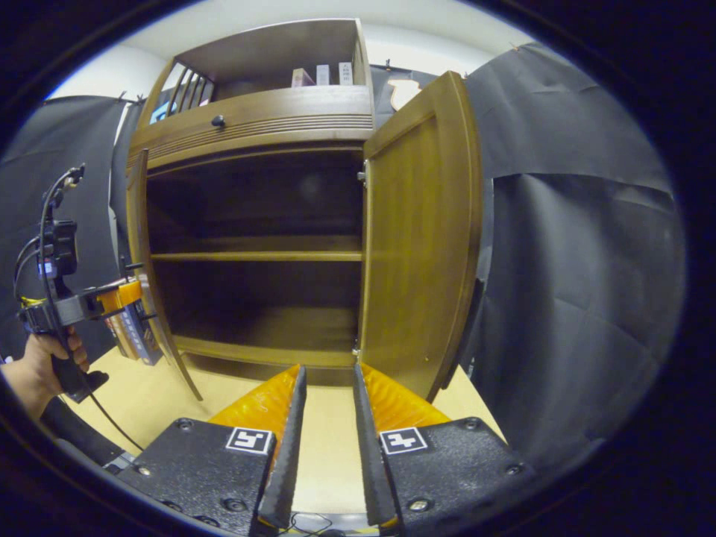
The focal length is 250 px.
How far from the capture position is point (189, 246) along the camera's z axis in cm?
48.2

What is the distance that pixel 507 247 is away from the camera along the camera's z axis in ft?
2.695

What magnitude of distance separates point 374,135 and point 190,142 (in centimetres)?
34.1

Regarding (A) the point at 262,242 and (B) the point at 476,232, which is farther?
(A) the point at 262,242

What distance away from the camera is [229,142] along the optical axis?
0.319 meters

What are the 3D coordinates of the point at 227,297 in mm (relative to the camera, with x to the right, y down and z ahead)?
(-468, 121, 767)

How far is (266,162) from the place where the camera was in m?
0.432

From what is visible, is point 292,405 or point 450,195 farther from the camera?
point 450,195

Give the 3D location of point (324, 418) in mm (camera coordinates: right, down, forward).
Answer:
(-64, 376, 430)

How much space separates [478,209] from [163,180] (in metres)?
0.638

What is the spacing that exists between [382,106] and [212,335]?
1283mm

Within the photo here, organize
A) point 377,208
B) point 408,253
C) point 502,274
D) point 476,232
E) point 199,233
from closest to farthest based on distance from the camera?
1. point 476,232
2. point 408,253
3. point 377,208
4. point 199,233
5. point 502,274

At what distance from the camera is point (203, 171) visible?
1.391 feet

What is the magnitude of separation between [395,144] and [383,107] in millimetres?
990

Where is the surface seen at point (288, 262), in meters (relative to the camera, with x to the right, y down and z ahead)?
(-0.221, -0.021, 0.735)

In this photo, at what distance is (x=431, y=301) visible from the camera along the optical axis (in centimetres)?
18.5

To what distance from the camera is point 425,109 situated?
149mm

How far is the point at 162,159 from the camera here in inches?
12.00

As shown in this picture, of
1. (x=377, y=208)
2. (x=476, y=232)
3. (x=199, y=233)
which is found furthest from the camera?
(x=199, y=233)

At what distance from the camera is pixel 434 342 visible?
17.6 cm

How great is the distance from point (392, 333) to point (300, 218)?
1.620 feet

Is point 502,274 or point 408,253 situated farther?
point 502,274

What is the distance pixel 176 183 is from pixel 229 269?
1.233ft
